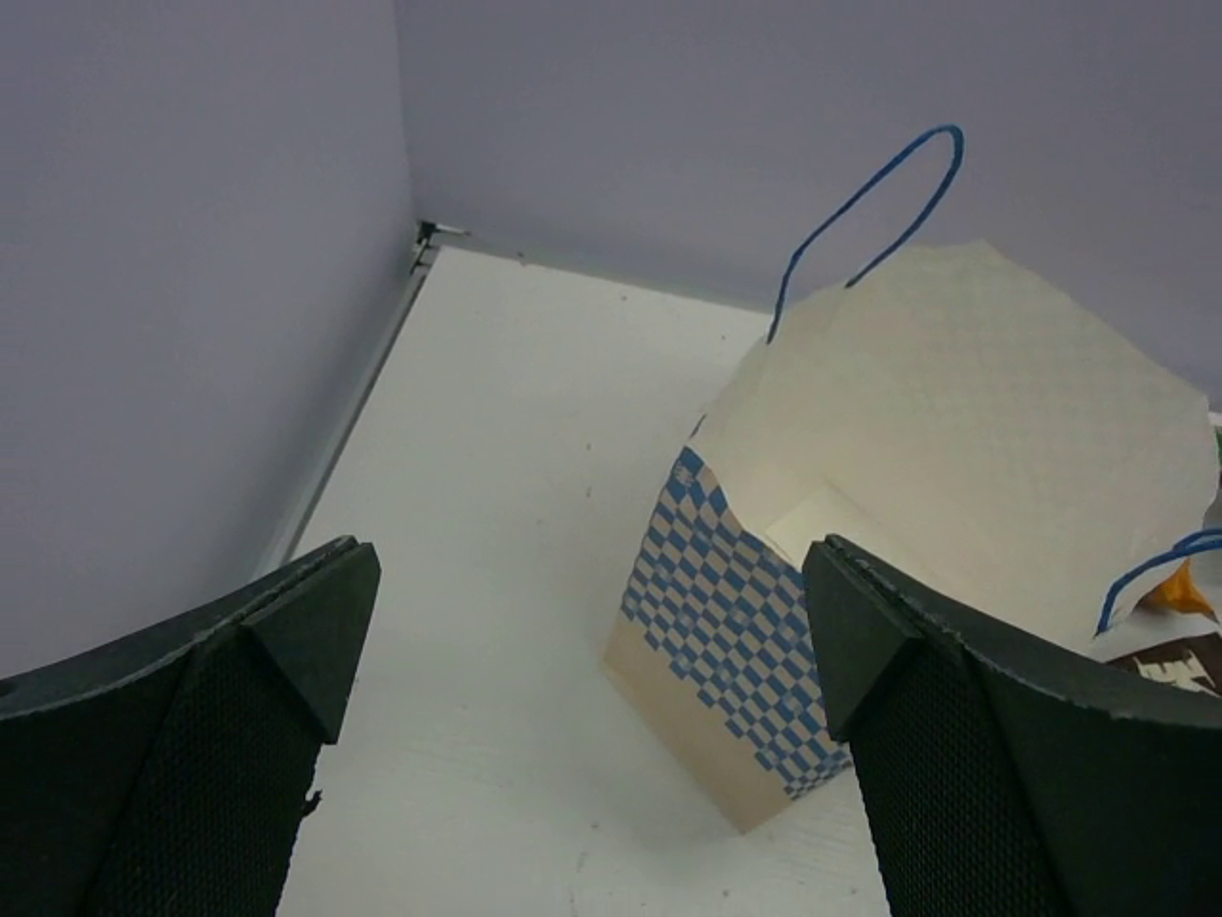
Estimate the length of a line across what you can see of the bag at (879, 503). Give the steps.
Physical span ≈ 37.8 cm
Endpoints: (646, 719), (1087, 312)
Span in the image = sqrt((1087 - 646)^2 + (719 - 312)^2) = 600 px
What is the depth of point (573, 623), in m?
0.568
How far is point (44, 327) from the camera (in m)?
0.343
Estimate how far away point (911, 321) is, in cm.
48.9
